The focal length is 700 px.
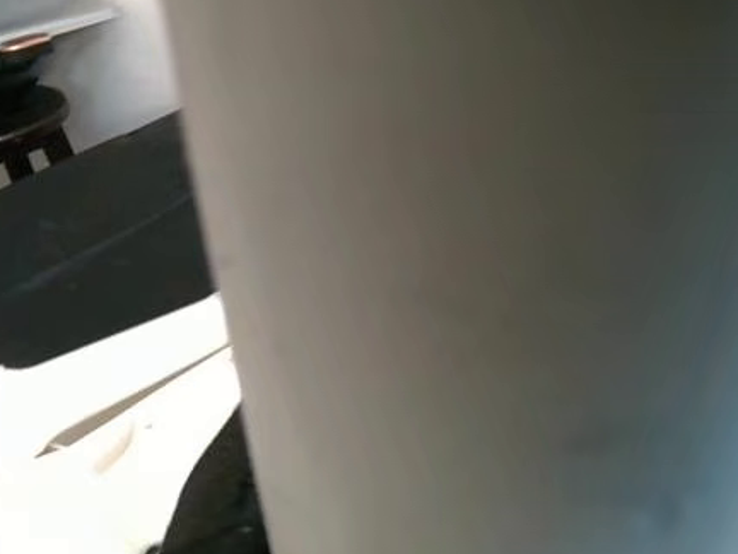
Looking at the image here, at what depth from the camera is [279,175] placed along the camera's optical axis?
5.5cm

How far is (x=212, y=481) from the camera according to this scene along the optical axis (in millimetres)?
75

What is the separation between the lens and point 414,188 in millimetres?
52

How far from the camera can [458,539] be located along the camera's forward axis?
0.211ft

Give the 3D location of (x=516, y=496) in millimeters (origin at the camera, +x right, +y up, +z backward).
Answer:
(13, -19, -61)

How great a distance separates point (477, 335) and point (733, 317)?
0.02 metres

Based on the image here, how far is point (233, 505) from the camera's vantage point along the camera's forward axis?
0.07 metres

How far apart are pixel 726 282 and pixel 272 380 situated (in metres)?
0.04

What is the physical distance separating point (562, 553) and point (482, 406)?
0.02m

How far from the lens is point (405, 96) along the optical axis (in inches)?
1.94

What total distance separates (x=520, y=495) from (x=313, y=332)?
23 millimetres

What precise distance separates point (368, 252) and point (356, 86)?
0.51 inches

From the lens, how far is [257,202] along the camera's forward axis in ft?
0.19

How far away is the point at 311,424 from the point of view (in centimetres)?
6.4

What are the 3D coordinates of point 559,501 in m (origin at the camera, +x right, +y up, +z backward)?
(0.017, -0.020, -0.061)

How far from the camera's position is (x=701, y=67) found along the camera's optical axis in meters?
0.04

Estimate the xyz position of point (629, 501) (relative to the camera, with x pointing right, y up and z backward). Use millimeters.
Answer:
(23, -20, -60)
